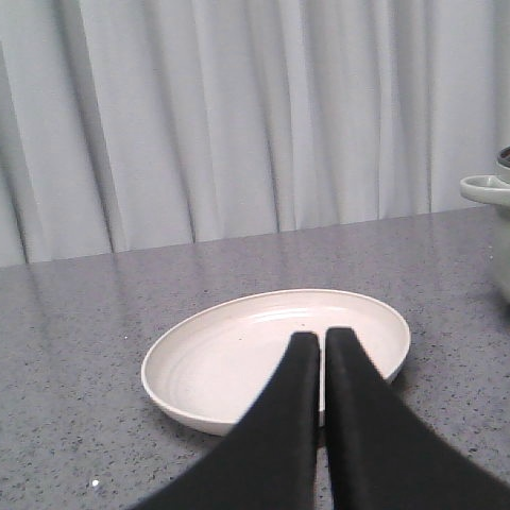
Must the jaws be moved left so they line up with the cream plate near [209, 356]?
Yes.

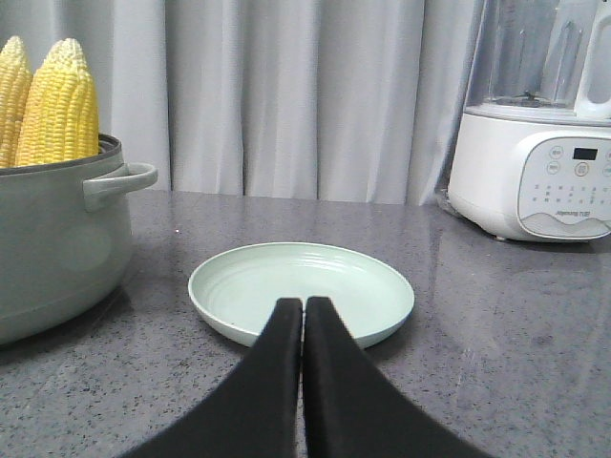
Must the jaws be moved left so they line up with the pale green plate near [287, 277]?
Yes.

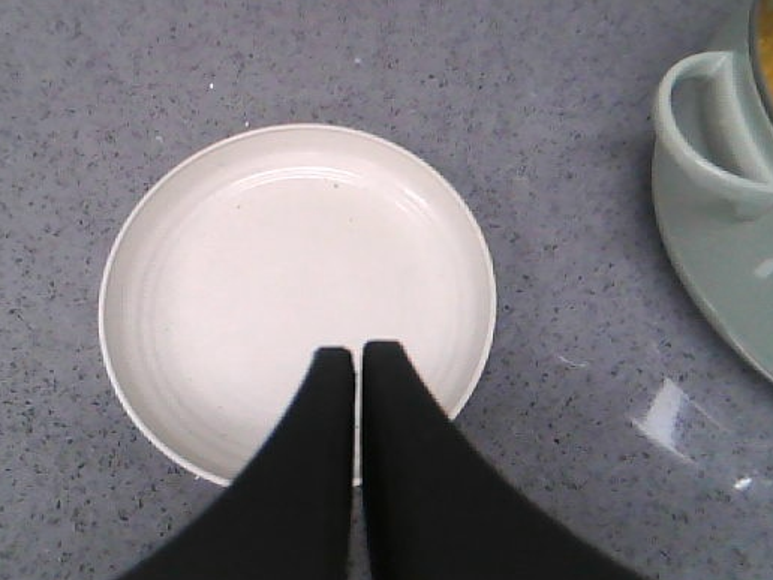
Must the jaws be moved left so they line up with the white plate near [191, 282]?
Yes.

